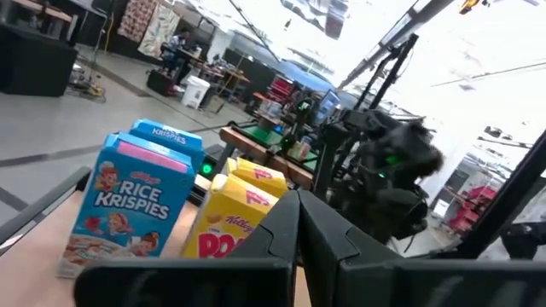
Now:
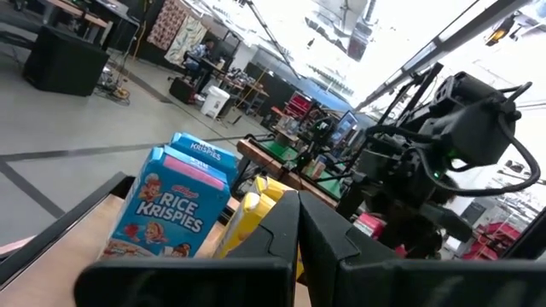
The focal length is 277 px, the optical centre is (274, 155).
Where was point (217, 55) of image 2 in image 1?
[193, 43]
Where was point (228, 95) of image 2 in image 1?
[208, 84]
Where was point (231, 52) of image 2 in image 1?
[207, 39]
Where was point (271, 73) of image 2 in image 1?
[250, 58]
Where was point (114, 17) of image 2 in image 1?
[78, 10]
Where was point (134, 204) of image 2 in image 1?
[91, 195]
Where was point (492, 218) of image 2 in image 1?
[475, 184]
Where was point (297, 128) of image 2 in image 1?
[279, 111]
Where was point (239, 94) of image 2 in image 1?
[219, 82]
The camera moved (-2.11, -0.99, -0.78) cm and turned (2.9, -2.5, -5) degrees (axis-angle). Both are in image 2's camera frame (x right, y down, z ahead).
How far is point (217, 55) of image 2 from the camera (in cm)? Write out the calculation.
Match in image 1: (193, 43)
Lens distortion: small
Without the rotation = (193, 43) rotated by (-2.9, 2.5, 5) degrees = (216, 54)
Disparity in x = 216 − 217 = -1 px, too small to triangulate
Depth ≈ 550.1 cm
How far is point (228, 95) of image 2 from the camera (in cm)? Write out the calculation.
Match in image 1: (208, 84)
Lens distortion: small
Without the rotation = (208, 84) rotated by (-2.9, 2.5, 5) degrees = (227, 94)
Disparity in x = 227 − 228 = -1 px, too small to triangulate
Depth ≈ 532.1 cm
